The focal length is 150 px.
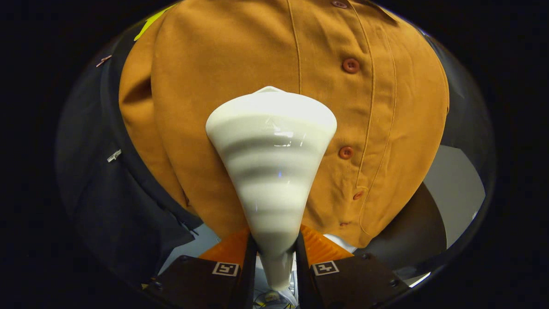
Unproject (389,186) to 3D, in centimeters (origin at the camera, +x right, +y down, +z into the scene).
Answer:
(16.9, 5.1, 17.1)

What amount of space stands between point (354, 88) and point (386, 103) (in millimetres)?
41

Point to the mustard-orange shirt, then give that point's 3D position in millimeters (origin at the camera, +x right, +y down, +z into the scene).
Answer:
(236, 60), at (-28, -79, 87)

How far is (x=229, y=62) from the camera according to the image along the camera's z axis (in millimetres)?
88

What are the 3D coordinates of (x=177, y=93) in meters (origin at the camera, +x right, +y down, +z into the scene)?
(-0.077, -0.058, 0.095)

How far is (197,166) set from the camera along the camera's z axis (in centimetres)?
13.0

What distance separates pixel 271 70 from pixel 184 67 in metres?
0.068

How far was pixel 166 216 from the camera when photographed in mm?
657

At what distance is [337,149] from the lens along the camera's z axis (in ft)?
0.446

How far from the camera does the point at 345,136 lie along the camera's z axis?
0.129 m

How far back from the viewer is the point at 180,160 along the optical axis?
125 millimetres

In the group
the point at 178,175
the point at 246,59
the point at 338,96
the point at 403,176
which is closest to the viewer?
the point at 246,59

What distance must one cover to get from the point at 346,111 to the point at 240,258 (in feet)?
0.499

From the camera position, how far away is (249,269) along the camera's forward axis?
62 millimetres

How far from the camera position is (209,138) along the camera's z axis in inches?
4.48

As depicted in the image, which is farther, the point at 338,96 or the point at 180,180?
the point at 180,180

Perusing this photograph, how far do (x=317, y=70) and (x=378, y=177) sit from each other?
0.159 meters

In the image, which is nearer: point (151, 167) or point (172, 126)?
point (172, 126)

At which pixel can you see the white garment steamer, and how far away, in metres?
[271,167], 0.092 metres

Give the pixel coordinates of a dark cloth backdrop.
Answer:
(102, 199)
